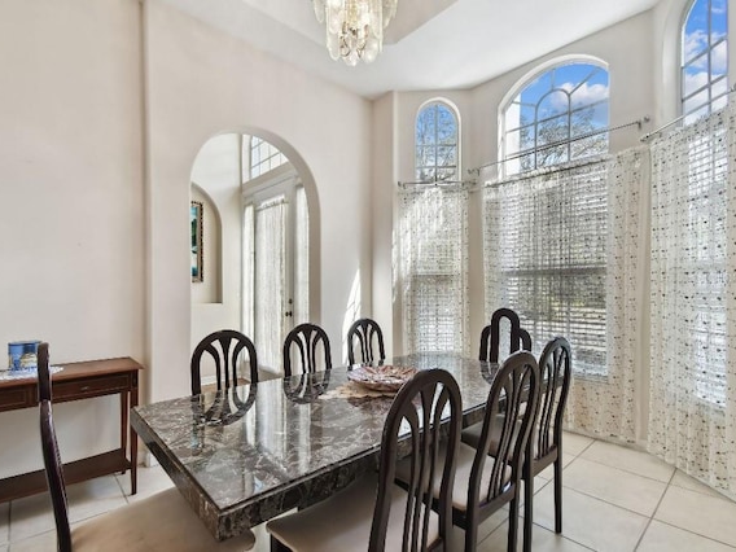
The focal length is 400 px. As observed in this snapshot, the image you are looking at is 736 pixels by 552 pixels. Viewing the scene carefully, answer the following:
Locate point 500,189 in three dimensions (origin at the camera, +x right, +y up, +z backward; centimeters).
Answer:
(120, 78, -369)

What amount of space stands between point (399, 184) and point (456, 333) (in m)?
1.58

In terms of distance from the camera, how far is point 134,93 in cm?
268

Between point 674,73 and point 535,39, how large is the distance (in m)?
0.99

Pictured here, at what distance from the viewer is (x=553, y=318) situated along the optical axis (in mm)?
3379

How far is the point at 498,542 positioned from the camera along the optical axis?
6.44 feet

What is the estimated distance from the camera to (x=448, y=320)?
3973 mm

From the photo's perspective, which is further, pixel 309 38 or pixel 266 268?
pixel 266 268

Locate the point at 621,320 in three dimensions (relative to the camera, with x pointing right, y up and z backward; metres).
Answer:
(1.86, -0.33, -3.02)

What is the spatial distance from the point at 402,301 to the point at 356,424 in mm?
2557

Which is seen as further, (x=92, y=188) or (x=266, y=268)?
(x=266, y=268)

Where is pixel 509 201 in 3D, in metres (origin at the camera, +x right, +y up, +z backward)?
(1.26, 0.66, -3.63)

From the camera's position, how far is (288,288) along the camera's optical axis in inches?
180

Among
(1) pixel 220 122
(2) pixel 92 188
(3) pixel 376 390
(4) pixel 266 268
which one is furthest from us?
(4) pixel 266 268

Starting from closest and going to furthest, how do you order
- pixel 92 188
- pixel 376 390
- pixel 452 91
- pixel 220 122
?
pixel 376 390 → pixel 92 188 → pixel 220 122 → pixel 452 91

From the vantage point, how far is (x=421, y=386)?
1.07m

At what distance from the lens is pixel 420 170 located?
4.13m

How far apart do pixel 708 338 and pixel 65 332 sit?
3.88m

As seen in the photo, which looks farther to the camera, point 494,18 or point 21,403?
point 494,18

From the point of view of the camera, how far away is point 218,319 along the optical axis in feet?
16.4

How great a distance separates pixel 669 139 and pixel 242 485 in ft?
10.4

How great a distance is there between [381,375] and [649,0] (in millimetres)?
3151

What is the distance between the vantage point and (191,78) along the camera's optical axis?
9.38 ft
